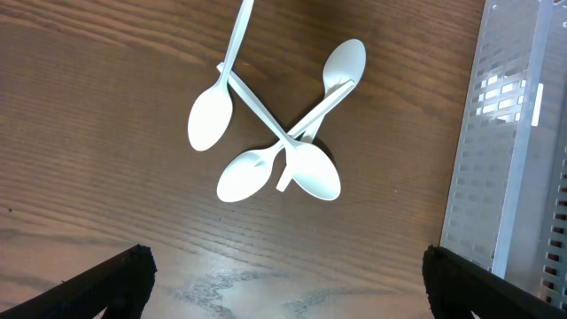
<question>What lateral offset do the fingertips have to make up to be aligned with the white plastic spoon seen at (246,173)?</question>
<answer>Left 3.6 centimetres.</answer>
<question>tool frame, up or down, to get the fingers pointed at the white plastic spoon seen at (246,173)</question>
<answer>Down.</answer>
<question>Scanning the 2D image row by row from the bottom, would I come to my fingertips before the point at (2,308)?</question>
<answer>No.</answer>
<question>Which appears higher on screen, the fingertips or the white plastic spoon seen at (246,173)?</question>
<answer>The white plastic spoon seen at (246,173).</answer>
